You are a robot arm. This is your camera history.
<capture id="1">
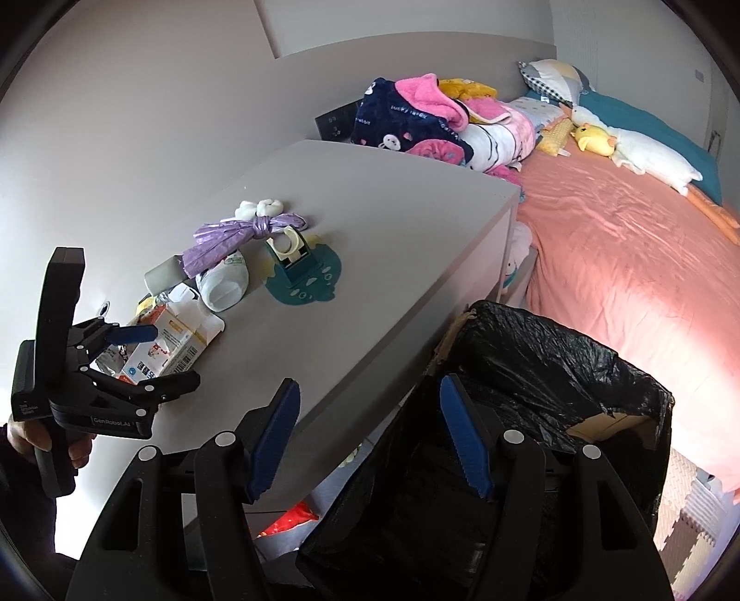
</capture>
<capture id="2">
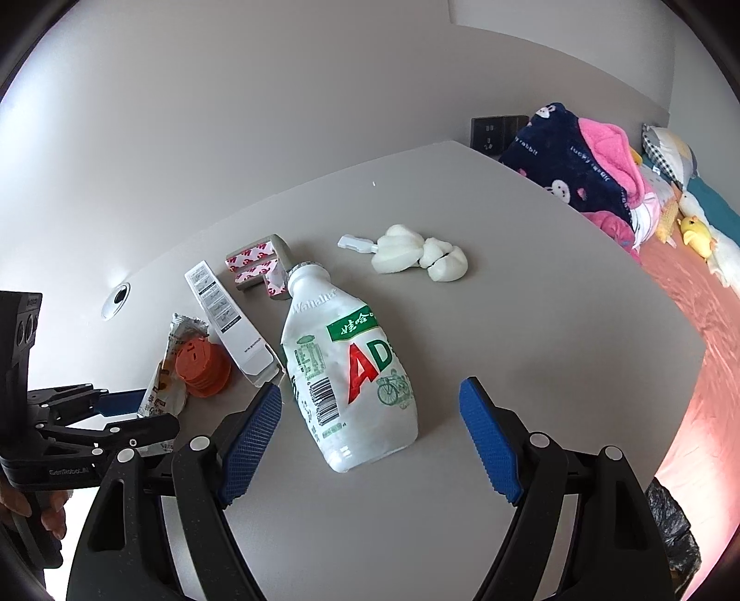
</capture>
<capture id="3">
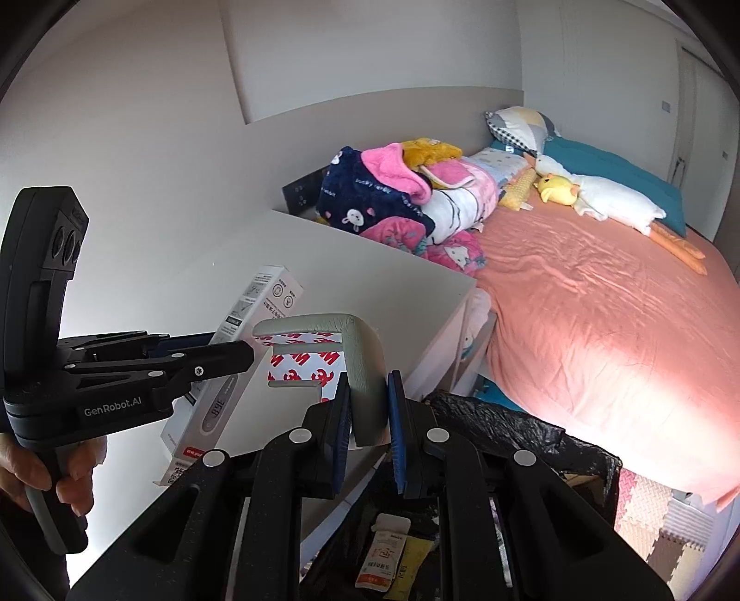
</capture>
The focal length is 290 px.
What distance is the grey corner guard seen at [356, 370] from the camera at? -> 110 mm
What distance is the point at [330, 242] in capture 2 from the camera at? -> 275 mm
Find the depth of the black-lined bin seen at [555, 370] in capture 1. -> 296 mm
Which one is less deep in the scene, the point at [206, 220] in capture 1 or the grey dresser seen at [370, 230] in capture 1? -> The grey dresser seen at [370, 230] in capture 1
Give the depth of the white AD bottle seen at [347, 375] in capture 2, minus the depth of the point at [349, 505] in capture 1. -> -71 mm
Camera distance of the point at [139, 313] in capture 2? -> 257 mm
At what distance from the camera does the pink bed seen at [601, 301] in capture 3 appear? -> 663 mm
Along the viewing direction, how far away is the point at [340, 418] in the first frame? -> 242 mm
